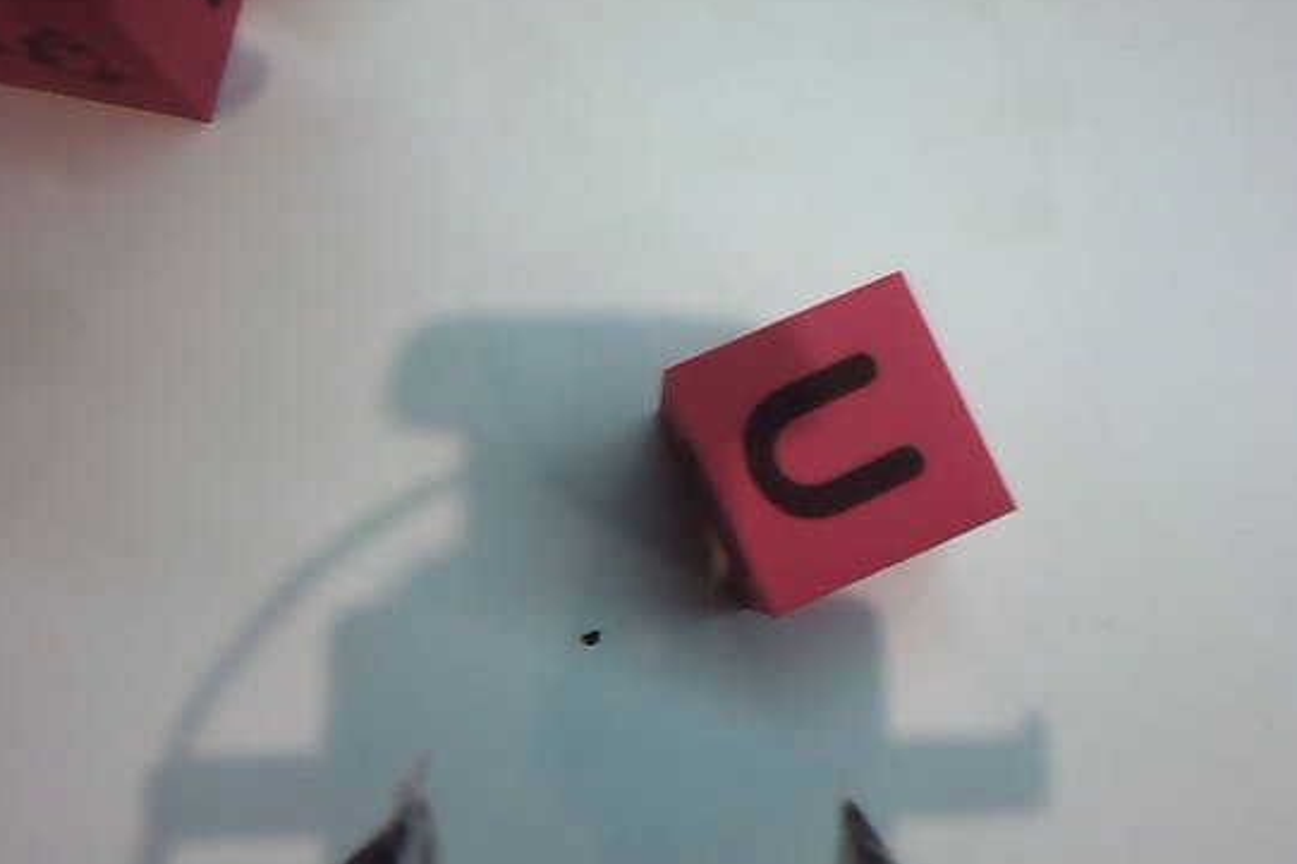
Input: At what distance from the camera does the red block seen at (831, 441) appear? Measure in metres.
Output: around 0.201 m
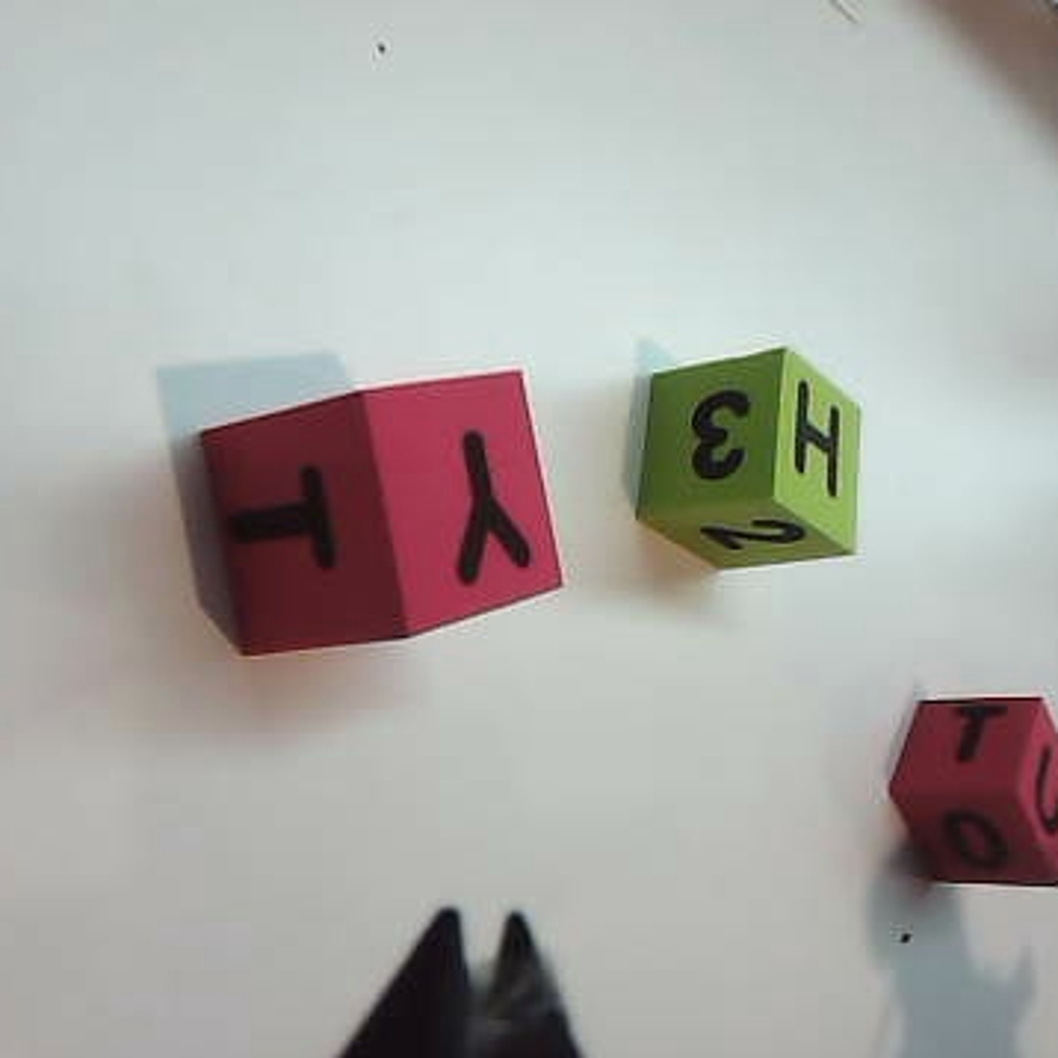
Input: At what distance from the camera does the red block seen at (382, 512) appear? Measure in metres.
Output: around 0.260 m
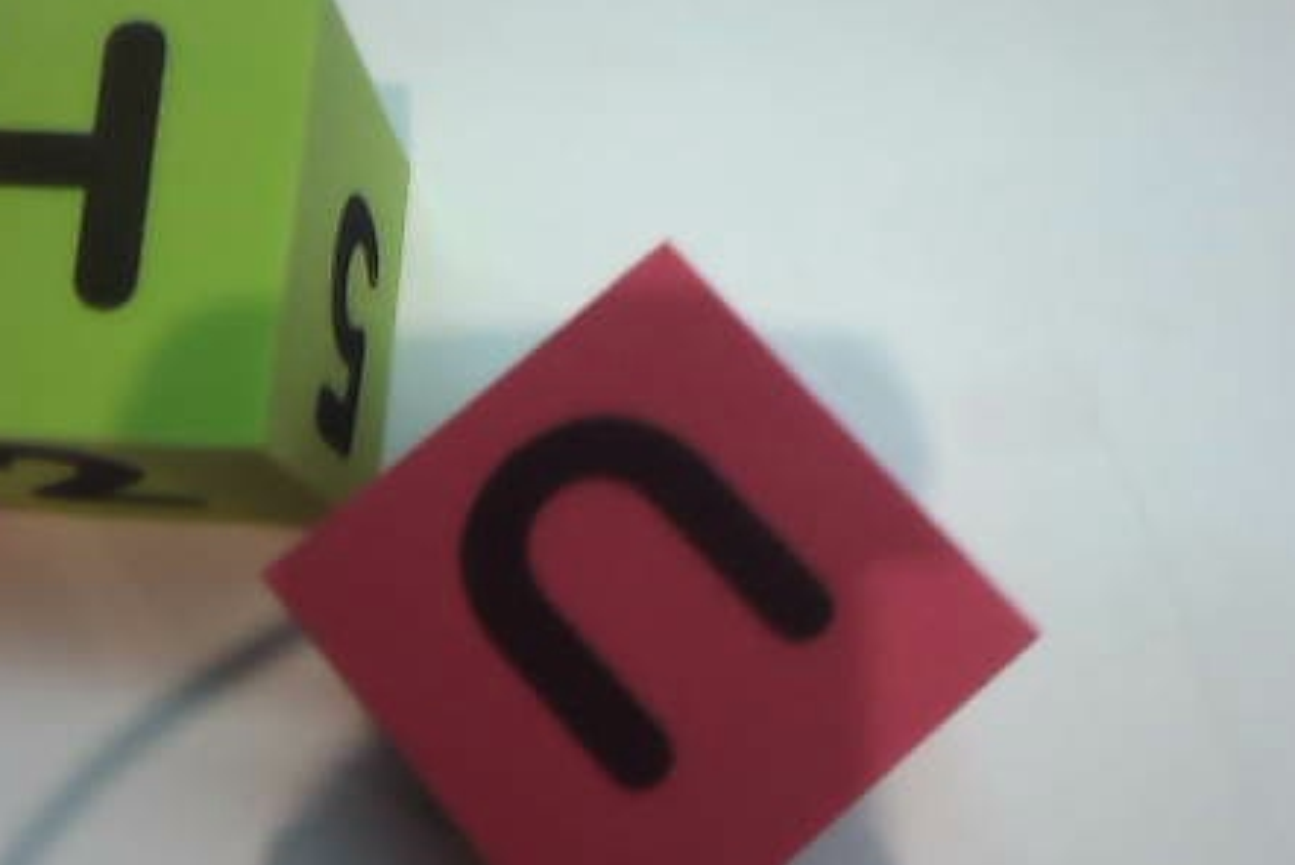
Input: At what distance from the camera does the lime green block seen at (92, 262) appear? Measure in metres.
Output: around 0.125 m
